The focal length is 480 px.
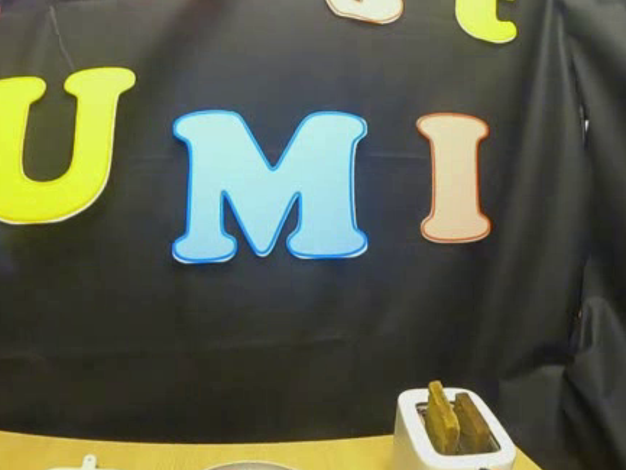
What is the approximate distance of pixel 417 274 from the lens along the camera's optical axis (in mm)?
883

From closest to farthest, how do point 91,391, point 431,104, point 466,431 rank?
point 466,431 < point 91,391 < point 431,104

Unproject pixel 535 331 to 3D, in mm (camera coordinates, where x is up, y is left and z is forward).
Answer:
(-233, -486, 913)

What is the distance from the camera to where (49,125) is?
2.330ft

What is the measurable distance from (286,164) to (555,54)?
2.560 feet

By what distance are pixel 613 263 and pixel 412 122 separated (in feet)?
1.820

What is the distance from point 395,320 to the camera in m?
0.868

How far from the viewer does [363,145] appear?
0.863m

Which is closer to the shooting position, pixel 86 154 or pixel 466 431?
pixel 466 431

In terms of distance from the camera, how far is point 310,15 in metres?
0.838

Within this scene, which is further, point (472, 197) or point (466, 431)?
point (472, 197)

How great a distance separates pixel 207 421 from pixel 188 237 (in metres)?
0.375

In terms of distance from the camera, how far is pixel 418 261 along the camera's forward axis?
0.883m

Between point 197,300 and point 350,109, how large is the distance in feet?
1.588

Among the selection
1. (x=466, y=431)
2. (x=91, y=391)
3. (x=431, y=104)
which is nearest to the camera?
(x=466, y=431)

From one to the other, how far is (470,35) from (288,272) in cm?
74.1

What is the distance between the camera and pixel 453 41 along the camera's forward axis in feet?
3.038

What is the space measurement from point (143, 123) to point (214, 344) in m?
0.456

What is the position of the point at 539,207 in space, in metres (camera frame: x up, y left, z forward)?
(0.080, -0.498, 0.944)

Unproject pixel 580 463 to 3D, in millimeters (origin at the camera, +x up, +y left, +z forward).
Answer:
(-565, -589, 788)

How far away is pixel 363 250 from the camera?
2.810ft

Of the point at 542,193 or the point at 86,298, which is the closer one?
the point at 86,298

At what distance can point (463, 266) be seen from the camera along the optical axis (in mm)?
911
